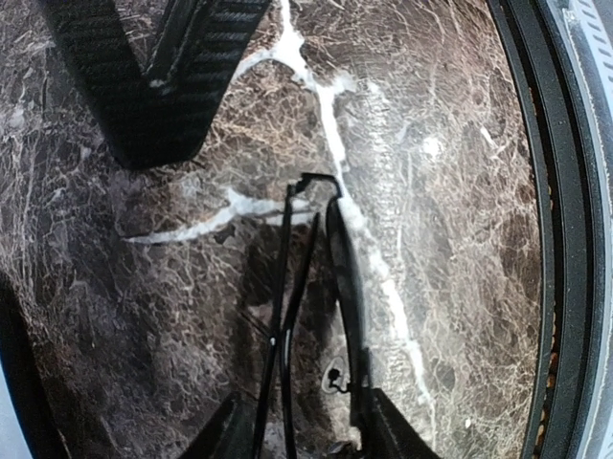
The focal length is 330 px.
(1) The point at <347, 407> is how far from the camera? Measure in inches. No need to be exact.
Solution: 5
(2) The point at <451, 368> is how far from the camera? Measure in inches. No need to be exact.
Solution: 5
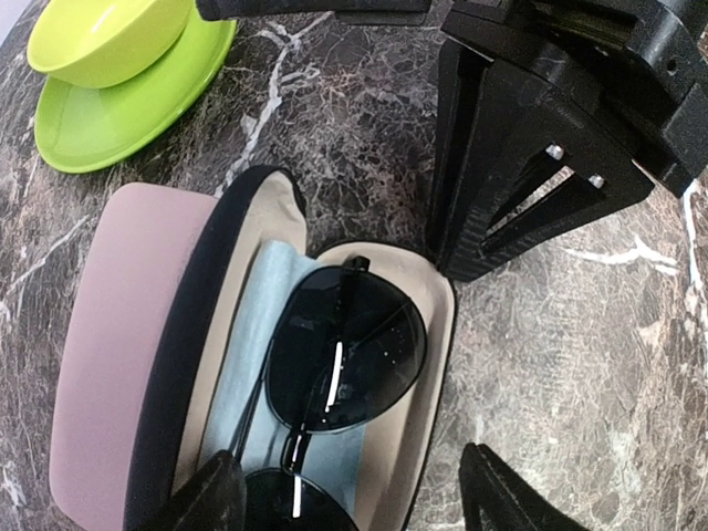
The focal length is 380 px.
(3) The point at <22, 334> is how far from the camera? Measure in inches. No need to be exact.
Solution: 7
(4) The point at <377, 368> is how far from the camera? Measure in inches. No need to be exact.
Solution: 5
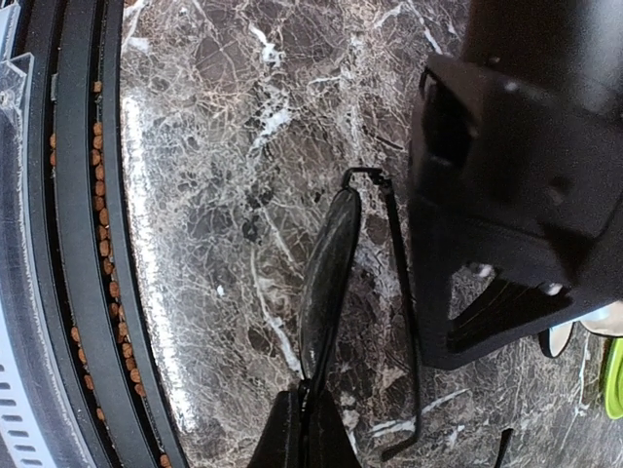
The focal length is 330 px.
(5) The point at <204, 207> is how far from the camera? Measure in inches. No need to be exact.
Solution: 6
(6) The point at <343, 16> is how far from the camera? Measure in inches. No need to be exact.
Solution: 7
